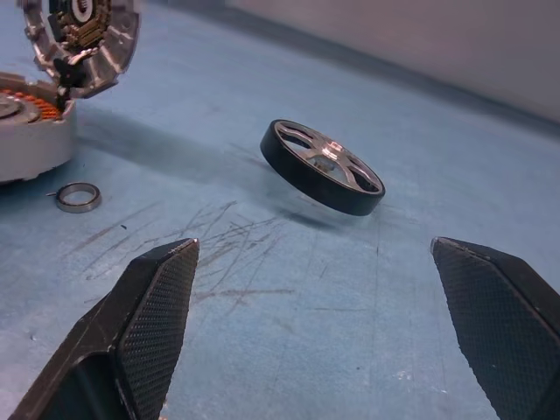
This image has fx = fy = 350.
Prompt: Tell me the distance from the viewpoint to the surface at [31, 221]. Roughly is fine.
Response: approx. 16 cm

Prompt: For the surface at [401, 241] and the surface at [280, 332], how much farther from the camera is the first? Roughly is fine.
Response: approx. 7 cm

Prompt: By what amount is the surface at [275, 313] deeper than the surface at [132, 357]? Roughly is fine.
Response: approx. 10 cm

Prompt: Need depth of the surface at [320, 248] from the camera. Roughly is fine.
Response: approx. 20 cm

